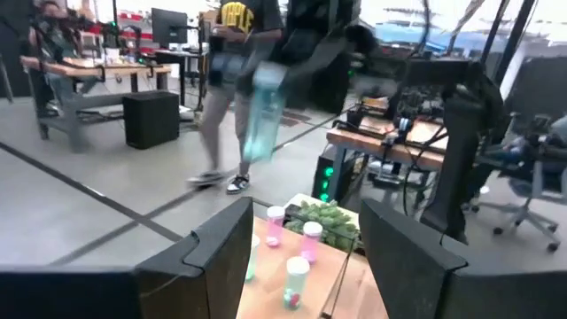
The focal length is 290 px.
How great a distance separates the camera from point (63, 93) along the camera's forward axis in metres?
2.821

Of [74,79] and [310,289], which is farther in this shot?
[74,79]

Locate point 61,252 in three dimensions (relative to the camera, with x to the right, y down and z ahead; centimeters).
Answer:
(-131.2, 52.9, 166.4)

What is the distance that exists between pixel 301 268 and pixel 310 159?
3.167 metres

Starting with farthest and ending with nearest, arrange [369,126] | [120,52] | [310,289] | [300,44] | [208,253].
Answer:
1. [120,52]
2. [369,126]
3. [310,289]
4. [300,44]
5. [208,253]

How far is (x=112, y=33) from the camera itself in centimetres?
333.7

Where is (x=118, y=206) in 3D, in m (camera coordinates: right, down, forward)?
(-1.257, 0.333, 2.145)

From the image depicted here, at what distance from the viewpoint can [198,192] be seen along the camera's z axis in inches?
97.08

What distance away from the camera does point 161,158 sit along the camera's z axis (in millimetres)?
3004

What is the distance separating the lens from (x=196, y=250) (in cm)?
6.5

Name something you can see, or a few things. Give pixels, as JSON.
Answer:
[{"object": "pale green bottle", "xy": [261, 112]}]

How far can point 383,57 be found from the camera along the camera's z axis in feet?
0.872

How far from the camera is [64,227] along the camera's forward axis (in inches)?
72.98

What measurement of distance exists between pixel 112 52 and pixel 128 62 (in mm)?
246

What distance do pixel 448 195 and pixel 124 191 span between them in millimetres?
2406

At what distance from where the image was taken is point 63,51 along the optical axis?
9.208 ft

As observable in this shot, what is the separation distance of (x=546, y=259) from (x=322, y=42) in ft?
8.924

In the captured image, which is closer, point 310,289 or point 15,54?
point 310,289
